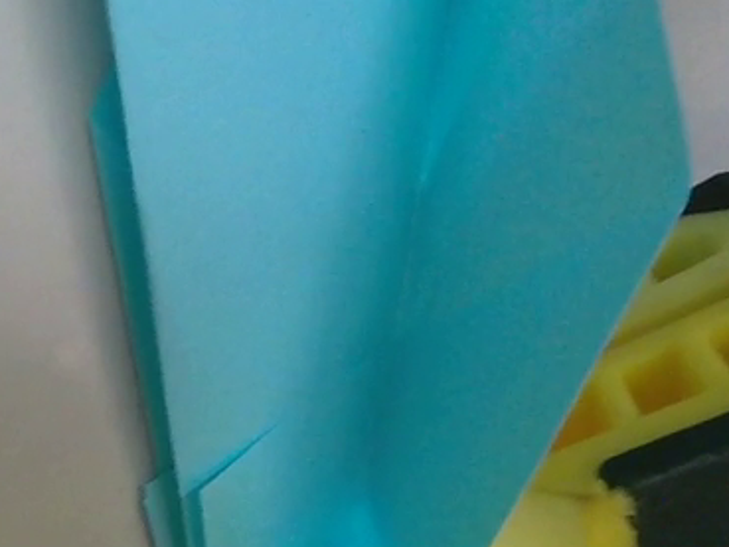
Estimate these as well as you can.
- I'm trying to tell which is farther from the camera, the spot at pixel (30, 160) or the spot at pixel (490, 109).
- The spot at pixel (490, 109)
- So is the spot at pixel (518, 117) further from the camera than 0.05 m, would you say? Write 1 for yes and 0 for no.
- 1
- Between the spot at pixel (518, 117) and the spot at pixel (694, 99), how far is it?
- Approximately 0.11 m
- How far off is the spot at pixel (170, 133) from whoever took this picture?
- Approximately 0.08 m
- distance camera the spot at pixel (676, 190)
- Approximately 0.09 m
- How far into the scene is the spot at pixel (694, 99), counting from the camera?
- Approximately 0.19 m
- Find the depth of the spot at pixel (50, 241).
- Approximately 0.08 m
